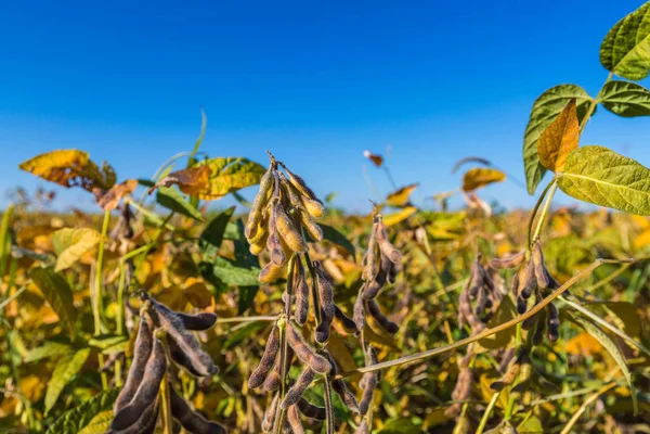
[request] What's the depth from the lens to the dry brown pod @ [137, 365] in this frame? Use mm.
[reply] ~283 millimeters
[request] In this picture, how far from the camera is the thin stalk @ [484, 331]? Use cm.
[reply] ~28.3 centimeters
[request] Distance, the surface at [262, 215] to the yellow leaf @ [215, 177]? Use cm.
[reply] ~15.4 centimeters
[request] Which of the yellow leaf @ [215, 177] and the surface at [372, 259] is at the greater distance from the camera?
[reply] the yellow leaf @ [215, 177]
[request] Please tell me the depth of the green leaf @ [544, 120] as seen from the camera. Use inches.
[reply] ~15.4 inches
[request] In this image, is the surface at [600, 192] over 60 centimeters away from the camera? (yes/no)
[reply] no
